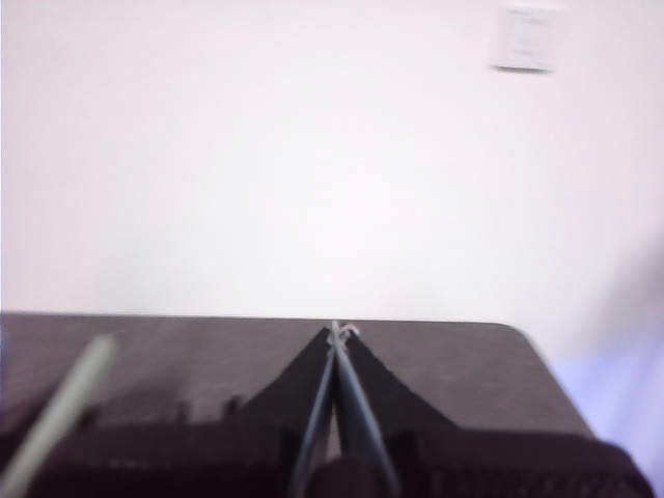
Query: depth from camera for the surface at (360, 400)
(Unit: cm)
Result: 9.1 cm
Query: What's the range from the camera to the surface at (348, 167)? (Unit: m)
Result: 0.799 m
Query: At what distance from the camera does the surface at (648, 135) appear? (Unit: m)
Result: 0.775 m
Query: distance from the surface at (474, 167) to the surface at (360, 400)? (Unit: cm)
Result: 76.1 cm
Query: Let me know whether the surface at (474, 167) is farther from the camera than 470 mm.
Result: yes
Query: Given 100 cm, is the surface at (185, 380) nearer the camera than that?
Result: yes
